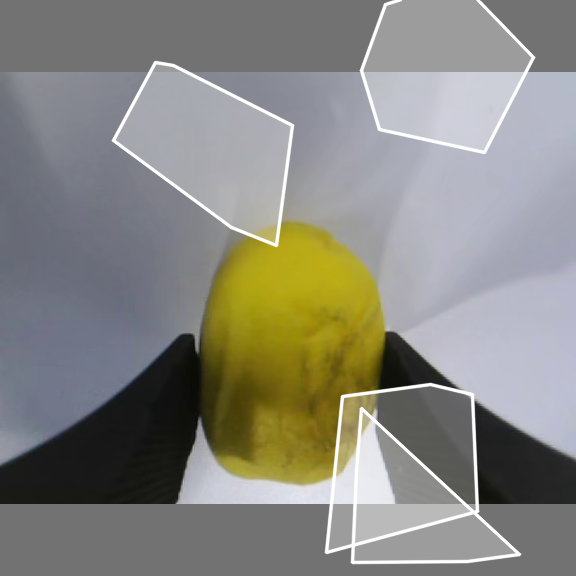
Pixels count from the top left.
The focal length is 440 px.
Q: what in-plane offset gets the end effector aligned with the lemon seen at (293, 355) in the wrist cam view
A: Right by 1 mm / up by 16 mm
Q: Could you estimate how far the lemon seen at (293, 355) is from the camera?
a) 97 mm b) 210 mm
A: a) 97 mm
